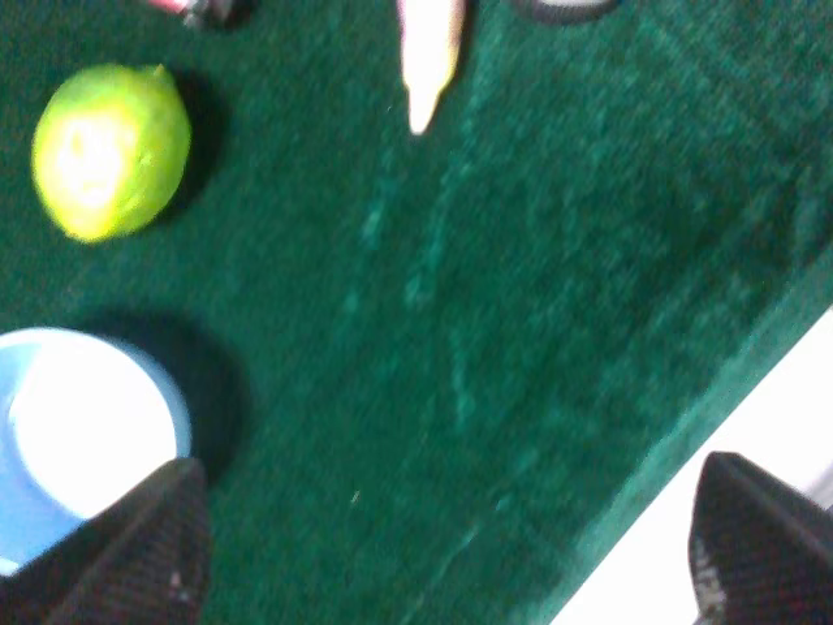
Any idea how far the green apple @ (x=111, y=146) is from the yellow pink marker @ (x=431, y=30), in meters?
0.160 metres

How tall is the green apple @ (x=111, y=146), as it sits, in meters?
0.054 metres

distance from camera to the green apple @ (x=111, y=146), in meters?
0.355 metres

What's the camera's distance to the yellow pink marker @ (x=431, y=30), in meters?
0.387 metres

